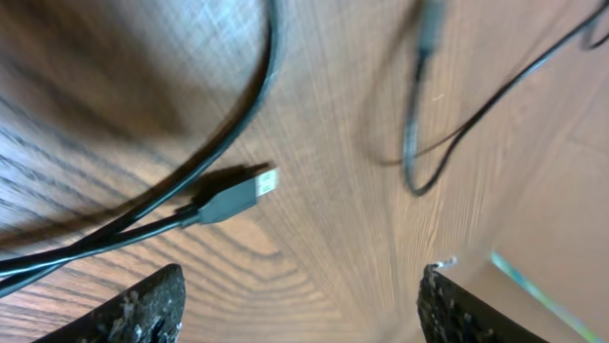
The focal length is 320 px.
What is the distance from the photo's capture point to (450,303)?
0.076 meters

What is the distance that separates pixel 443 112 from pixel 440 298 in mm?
164

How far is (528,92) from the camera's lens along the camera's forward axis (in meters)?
0.298

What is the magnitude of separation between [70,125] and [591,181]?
846mm

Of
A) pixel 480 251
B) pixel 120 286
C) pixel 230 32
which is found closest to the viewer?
pixel 230 32

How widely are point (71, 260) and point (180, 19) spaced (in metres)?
0.085

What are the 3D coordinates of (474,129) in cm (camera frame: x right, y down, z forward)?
(14.6, -3.6, 27.0)

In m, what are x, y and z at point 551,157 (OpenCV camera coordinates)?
(0.475, -0.027, 0.600)

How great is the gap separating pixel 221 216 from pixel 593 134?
27.93 inches

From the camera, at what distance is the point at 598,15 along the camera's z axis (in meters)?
0.282

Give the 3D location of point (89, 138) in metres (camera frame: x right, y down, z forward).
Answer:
(-0.063, -0.010, 0.092)

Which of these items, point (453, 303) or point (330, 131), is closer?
point (453, 303)

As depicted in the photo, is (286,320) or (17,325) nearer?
(17,325)

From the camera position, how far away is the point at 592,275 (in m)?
0.815

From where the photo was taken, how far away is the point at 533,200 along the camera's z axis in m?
0.802

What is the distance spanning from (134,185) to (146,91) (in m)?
0.036

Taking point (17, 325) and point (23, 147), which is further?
point (17, 325)

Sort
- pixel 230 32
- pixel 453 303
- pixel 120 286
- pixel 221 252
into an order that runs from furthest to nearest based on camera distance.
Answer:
pixel 221 252, pixel 120 286, pixel 230 32, pixel 453 303

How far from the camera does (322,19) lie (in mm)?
114

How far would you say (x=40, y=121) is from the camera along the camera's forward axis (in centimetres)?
8.2

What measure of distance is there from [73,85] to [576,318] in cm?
140.4

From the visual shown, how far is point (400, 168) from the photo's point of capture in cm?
23.0

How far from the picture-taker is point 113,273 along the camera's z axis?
129 mm
